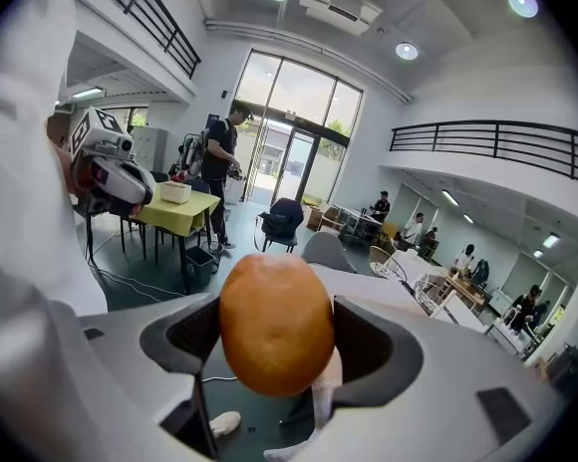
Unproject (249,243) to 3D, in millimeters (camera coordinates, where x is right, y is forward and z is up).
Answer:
(-611, 2287, -197)

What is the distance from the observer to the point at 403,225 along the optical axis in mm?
5235

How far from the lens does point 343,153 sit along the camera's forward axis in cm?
417.7

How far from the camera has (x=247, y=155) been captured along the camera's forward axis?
147.18 inches

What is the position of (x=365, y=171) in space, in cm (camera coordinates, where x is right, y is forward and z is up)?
(233.0, 413.5, 177.6)

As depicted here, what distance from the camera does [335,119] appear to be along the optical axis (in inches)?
145.13

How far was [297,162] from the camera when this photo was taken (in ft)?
13.362

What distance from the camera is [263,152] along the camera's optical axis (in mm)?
3823

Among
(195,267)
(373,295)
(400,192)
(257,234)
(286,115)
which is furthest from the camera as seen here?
(400,192)

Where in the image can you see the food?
[275,324]

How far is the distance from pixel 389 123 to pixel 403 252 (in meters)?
4.281

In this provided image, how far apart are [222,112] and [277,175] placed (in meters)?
2.256

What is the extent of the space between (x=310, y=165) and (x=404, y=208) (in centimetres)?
396.9

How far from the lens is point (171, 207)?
0.843 m

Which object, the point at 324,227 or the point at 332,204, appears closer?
the point at 324,227

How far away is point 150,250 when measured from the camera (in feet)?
4.294

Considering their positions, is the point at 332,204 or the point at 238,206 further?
the point at 332,204

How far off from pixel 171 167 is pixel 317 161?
12.964 ft
